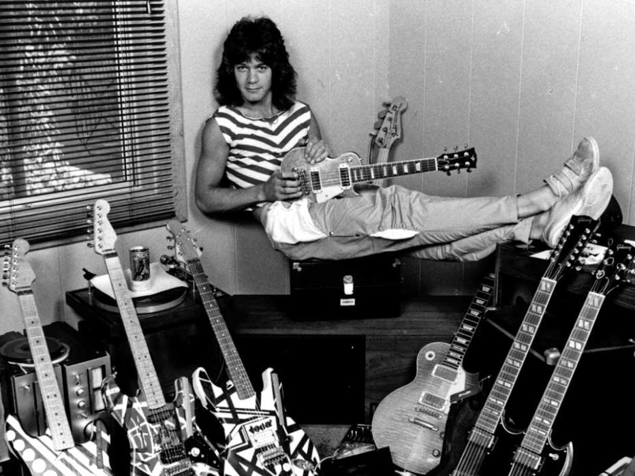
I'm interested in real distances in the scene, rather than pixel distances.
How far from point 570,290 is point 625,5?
0.88m

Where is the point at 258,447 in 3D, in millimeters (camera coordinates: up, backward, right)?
(-560, -2057, -157)

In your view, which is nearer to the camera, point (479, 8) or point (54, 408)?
point (54, 408)

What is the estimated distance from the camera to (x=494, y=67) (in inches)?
107

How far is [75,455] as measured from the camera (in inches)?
77.5

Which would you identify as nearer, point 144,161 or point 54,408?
point 54,408

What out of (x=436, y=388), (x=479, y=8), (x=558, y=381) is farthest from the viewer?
(x=479, y=8)

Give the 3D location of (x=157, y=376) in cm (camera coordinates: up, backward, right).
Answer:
(-40, -223, -47)

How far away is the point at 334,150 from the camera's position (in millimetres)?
3159

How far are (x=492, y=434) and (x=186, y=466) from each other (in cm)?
79

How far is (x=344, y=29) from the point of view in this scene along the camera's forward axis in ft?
10.1

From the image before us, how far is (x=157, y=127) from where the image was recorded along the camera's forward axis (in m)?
2.74

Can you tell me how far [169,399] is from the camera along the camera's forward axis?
7.59ft

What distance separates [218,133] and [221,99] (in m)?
0.17

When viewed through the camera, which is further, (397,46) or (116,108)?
(397,46)

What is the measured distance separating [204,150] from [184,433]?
3.47ft

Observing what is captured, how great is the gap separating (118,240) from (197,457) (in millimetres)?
958

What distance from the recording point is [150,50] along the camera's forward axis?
2606mm

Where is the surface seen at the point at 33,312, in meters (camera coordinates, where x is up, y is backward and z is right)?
(-0.21, -2.11, -0.79)

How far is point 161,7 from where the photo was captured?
263cm

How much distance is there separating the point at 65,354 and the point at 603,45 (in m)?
1.82

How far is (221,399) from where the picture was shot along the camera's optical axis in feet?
7.02

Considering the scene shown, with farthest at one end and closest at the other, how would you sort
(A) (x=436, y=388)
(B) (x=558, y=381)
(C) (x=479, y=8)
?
(C) (x=479, y=8) → (A) (x=436, y=388) → (B) (x=558, y=381)
